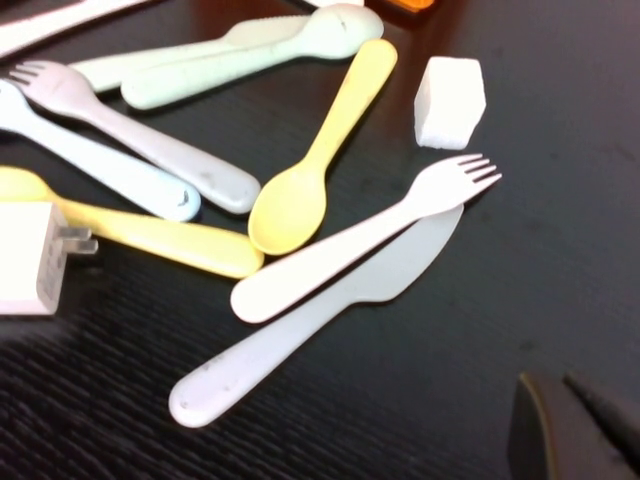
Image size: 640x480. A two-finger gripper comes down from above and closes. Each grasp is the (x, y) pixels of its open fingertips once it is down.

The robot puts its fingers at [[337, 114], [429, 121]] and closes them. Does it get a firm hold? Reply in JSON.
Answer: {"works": false, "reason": "finger_hits_object"}

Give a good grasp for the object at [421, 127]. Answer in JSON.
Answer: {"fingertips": [[397, 112], [487, 119]]}

